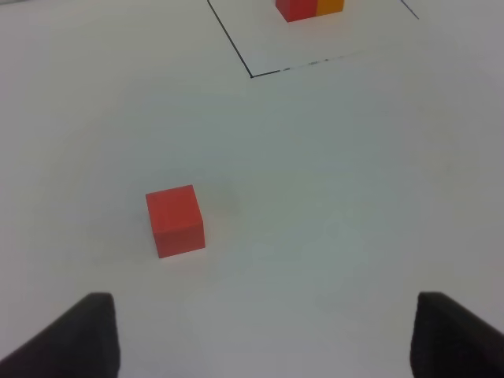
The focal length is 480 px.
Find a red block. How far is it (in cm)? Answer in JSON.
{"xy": [174, 209], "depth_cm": 38.6}
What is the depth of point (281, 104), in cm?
52.0
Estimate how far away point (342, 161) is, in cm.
47.5
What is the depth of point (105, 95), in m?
0.52
